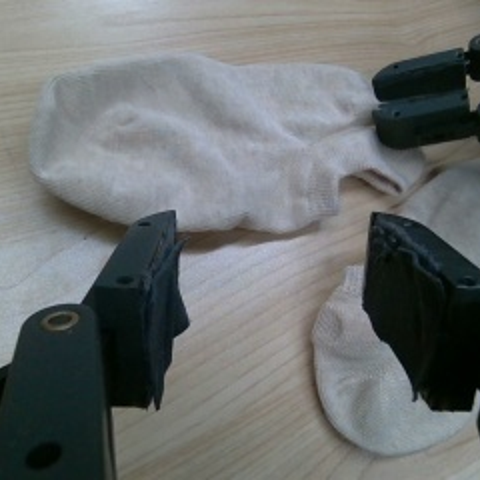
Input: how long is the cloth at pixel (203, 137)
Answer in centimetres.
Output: 15.0 cm
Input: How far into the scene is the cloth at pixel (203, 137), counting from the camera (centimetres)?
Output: 18.7 cm
